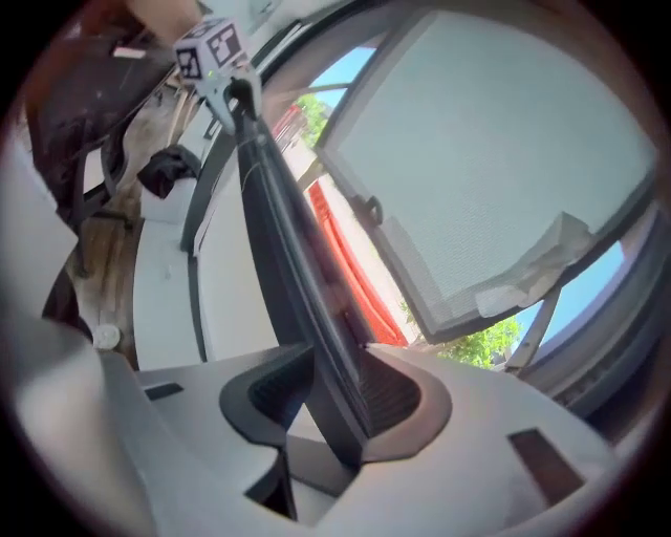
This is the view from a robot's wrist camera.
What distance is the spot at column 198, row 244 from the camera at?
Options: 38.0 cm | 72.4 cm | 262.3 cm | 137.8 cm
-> 72.4 cm
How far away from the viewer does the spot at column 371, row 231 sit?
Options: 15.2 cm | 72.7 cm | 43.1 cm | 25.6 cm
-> 43.1 cm
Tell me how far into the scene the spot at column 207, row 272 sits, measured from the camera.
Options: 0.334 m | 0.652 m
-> 0.652 m
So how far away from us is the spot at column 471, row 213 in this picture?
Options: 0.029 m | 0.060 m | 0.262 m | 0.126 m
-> 0.262 m
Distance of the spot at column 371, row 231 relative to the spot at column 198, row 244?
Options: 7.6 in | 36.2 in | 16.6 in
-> 36.2 in
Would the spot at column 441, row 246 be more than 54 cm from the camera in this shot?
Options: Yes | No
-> No
